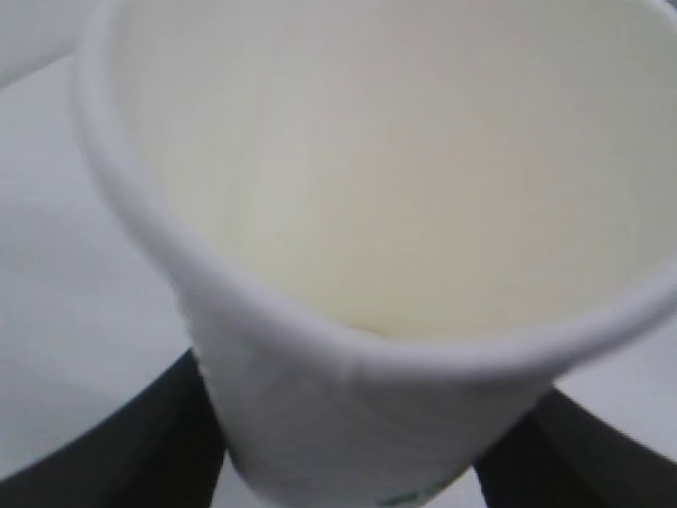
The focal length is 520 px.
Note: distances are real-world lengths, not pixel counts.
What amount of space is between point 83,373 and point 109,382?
0.015 metres

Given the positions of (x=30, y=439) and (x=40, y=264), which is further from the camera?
(x=40, y=264)

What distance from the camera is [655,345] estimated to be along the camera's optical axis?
0.277 meters

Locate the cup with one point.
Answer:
[370,255]

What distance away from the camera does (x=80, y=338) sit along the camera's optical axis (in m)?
0.270

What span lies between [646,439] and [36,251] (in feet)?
1.121

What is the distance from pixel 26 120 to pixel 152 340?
27.9 centimetres

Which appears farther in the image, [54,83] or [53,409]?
[54,83]

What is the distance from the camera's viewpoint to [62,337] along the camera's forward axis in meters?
0.270

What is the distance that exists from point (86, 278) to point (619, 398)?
11.40 inches

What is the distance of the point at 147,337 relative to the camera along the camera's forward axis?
0.271 metres

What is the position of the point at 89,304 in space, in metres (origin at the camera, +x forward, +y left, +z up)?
(0.288, 0.137, -0.037)

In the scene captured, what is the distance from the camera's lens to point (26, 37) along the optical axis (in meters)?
0.498

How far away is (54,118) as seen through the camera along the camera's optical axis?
1.451 feet

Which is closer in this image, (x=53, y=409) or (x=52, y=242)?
(x=53, y=409)

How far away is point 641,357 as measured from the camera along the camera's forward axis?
0.891 feet

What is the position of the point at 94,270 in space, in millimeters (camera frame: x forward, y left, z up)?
(307, 143, -20)

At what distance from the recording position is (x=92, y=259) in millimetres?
313
